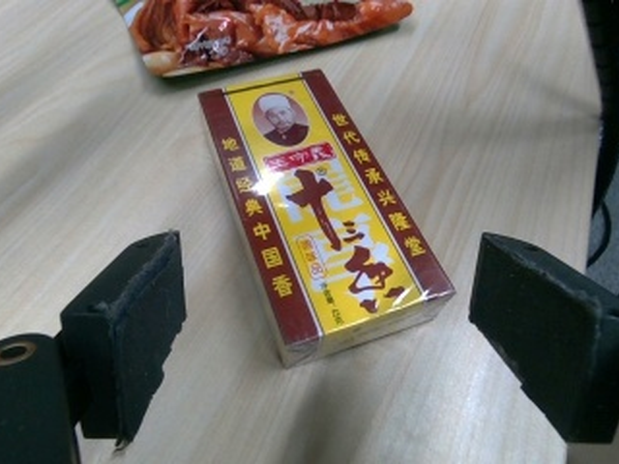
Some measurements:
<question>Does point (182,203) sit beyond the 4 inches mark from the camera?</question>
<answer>yes</answer>
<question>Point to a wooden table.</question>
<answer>(6,126)</answer>
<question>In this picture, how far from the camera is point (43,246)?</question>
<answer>6.4 inches</answer>
